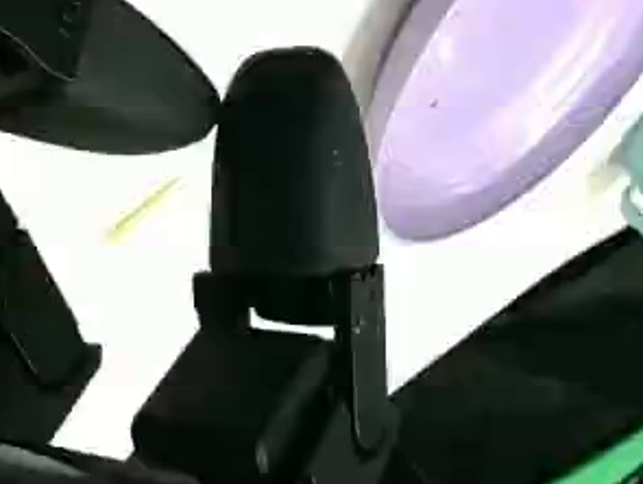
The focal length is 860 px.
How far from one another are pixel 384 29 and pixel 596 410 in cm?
77.6

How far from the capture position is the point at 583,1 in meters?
0.398

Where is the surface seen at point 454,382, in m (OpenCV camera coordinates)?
(0.158, 0.170, 1.023)

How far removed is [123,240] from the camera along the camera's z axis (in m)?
0.305

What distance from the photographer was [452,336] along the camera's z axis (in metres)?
0.623

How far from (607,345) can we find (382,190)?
2.479ft

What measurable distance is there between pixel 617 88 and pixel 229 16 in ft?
0.819

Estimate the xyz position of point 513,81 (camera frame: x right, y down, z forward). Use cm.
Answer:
(8.8, -7.3, 40.7)

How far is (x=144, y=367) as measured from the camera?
374 mm

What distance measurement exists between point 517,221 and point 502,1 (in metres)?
0.220

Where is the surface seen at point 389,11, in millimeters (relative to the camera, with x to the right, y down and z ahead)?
(24, -82, 318)

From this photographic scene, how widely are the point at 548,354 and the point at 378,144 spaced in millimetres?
774

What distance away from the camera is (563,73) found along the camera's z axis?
428mm

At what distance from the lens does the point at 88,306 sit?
318 millimetres

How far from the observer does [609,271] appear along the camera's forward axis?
1092mm

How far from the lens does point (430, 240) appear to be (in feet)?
1.343

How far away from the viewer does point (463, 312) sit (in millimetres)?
605

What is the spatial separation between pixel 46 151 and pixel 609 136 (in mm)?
398
